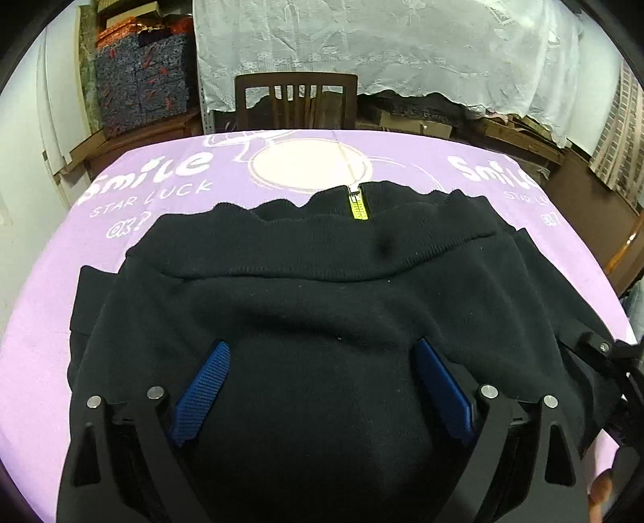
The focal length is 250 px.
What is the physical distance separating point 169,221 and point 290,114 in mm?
661

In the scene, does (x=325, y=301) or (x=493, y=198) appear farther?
(x=493, y=198)

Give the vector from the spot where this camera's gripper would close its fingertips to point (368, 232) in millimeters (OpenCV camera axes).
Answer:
(25, -58, 6)

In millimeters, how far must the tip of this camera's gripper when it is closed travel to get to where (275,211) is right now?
82

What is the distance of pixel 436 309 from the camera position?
0.11m

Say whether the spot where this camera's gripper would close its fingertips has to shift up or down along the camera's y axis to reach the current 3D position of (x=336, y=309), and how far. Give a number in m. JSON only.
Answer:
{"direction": "up", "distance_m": 0.019}

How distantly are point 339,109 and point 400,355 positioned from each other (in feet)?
2.67

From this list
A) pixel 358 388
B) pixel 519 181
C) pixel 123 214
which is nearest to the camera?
pixel 358 388

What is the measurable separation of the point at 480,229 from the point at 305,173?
20.1 centimetres

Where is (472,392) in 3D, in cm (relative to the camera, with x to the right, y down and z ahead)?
(5.1, 4.0, 6.6)

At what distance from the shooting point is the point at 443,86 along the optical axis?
0.69m

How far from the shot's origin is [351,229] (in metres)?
0.14

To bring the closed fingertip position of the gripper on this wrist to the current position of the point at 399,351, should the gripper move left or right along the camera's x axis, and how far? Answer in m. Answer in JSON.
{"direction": "right", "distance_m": 0.035}

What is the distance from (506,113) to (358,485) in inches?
52.15

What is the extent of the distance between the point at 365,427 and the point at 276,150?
32.6 centimetres

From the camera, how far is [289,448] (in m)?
0.07

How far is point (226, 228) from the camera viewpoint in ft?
0.44

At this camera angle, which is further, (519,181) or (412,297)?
(519,181)

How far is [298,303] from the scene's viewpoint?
0.356 ft

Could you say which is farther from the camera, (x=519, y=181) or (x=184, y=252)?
(x=519, y=181)

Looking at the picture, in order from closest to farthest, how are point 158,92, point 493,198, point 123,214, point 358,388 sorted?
point 358,388 < point 123,214 < point 493,198 < point 158,92

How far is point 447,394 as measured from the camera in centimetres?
7.3

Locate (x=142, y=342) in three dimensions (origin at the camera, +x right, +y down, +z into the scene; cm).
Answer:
(-9.7, 3.7, 10.2)

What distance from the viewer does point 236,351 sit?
0.346 feet

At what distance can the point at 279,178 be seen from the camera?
0.841ft

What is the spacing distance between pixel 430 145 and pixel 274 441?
1.522 ft

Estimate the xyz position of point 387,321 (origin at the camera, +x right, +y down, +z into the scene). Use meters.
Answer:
(0.029, 0.022, 0.109)
